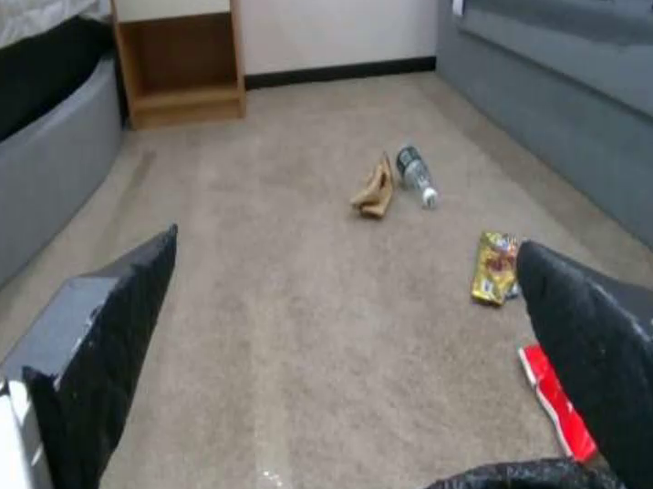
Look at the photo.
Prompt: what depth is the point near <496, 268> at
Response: 81 cm

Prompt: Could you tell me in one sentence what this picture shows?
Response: A robot gripper's dark fingers frame a carpeted bedroom floor with a few pieces of litter on it, including a bottle, a crumpled brown item and colourful packets.

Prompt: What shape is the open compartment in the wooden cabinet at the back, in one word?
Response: Rectangular

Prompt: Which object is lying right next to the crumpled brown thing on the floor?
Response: A clear plastic bottle with a dark label and a white cap is next to it.

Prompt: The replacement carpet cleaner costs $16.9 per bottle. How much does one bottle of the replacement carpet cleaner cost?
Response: $16.9 per bottle

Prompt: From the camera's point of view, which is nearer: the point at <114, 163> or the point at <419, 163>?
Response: the point at <419, 163>

